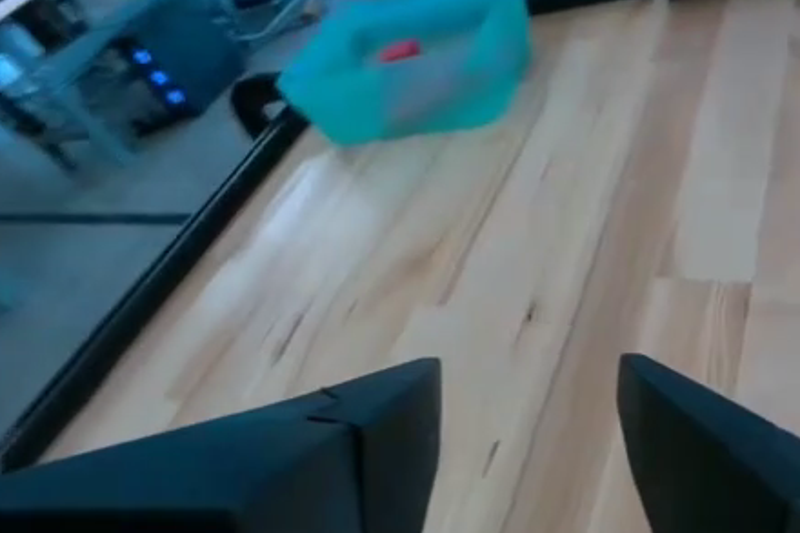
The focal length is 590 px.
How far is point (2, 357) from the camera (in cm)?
236.8
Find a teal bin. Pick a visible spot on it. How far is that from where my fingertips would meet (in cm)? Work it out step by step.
Where the fingertips would meet: pixel (527, 383), depth ≈ 11.0 cm
Teal bin: pixel (440, 91), depth ≈ 43.5 cm
Ahead = object depth − fingertip depth = 43.5 − 11.0 = 32.5 cm
Right of the fingertips ≈ -3.4 cm
Down from the fingertips ≈ -15.9 cm
Distance = √(ahead² + right² + down²) = √(32.5² + (-3.4)² + (-15.9)²) = 36.3 cm
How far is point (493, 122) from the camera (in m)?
0.440
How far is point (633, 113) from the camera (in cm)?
38.4
